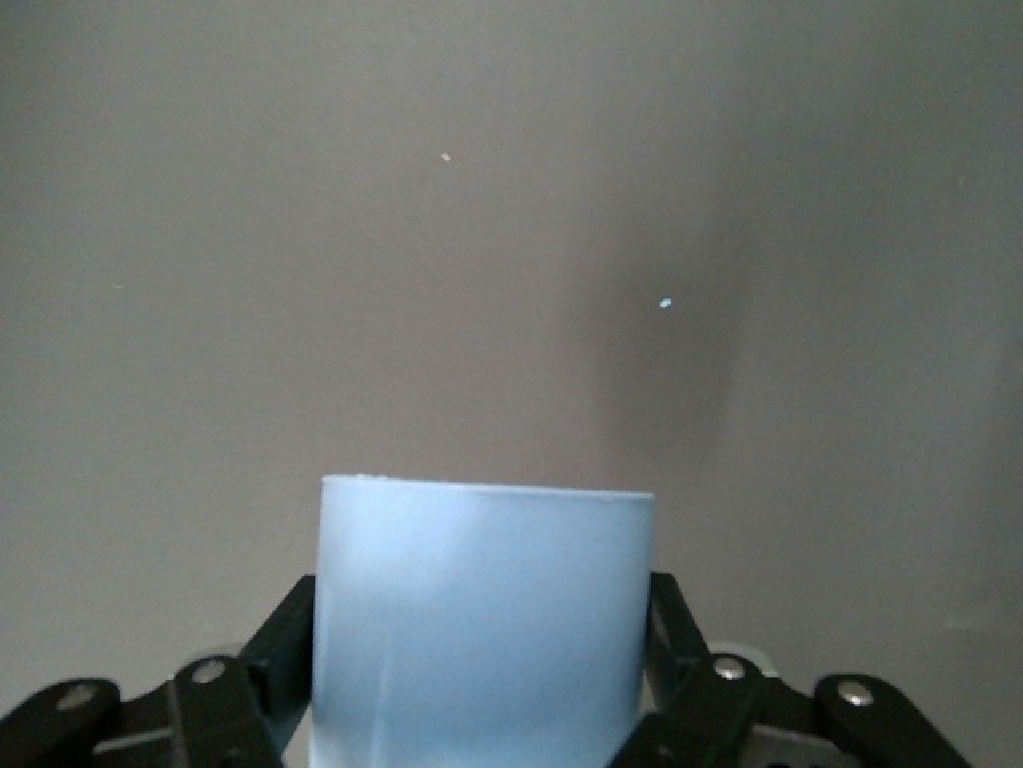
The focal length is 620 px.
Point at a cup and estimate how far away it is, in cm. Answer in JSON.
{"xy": [481, 608], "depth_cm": 11.2}
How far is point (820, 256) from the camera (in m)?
0.364
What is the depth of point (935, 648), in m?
0.369
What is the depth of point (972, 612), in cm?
36.8
